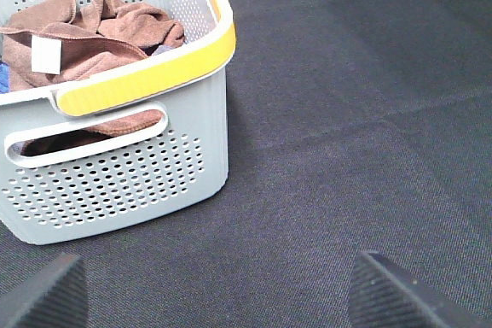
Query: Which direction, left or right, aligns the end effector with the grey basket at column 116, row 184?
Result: Left.
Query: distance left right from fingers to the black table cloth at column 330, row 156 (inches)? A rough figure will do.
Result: Right by 5 in.
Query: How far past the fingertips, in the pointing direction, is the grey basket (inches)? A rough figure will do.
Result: 10 in.
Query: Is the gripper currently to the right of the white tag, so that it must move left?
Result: Yes.
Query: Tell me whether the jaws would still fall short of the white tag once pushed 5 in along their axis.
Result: Yes.
